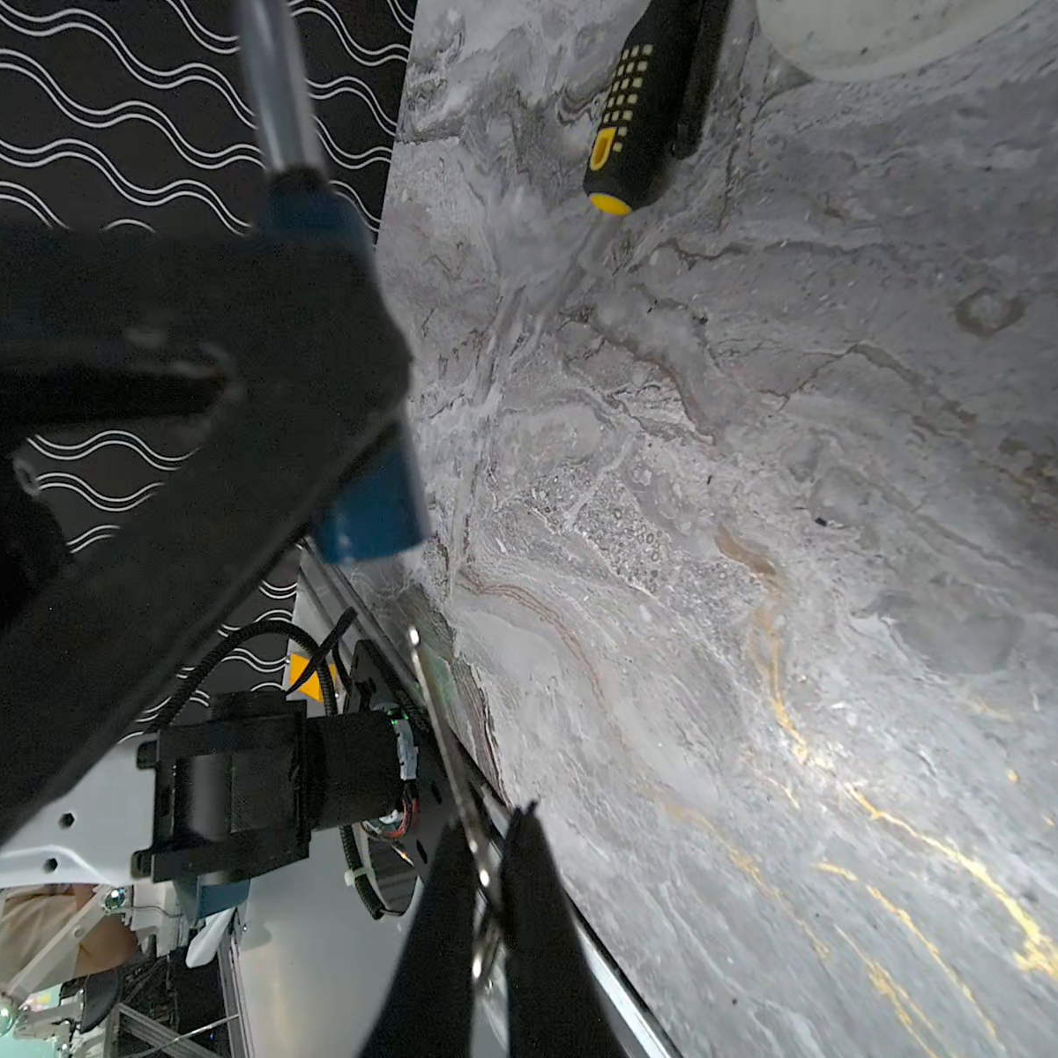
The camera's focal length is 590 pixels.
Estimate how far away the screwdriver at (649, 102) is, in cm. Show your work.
Real size ~ 3.9 cm
Opposite edges: (607, 91), (703, 116)
Size in the image = sqrt((703 - 607)**2 + (116 - 91)**2) = 99 px
Depth = focal length * real size / size in the image = 590 * 3.9 / 99 = 23.2 cm
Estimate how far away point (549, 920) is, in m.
0.070
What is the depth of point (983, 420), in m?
0.151
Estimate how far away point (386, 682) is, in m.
0.414
